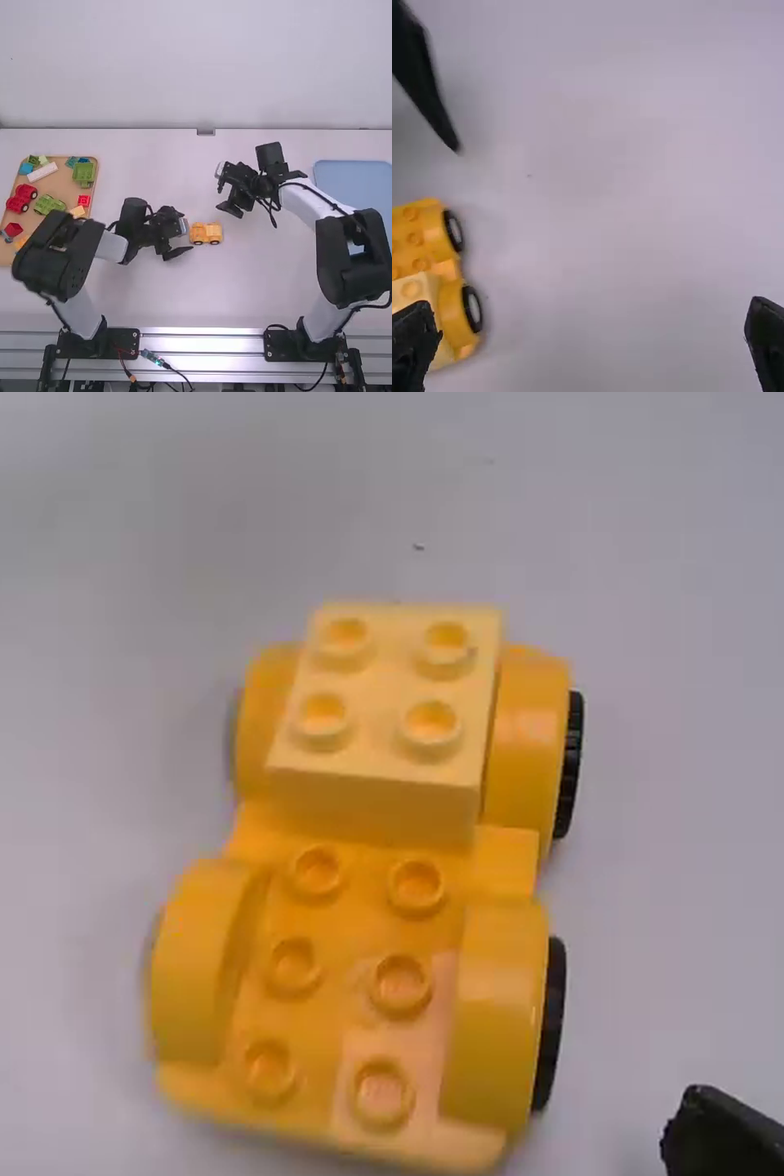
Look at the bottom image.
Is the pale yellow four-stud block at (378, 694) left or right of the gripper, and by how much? right by 1.3 cm
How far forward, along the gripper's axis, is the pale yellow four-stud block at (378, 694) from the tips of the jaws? approx. 4.9 cm
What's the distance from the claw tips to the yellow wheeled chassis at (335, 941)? approx. 3.2 cm
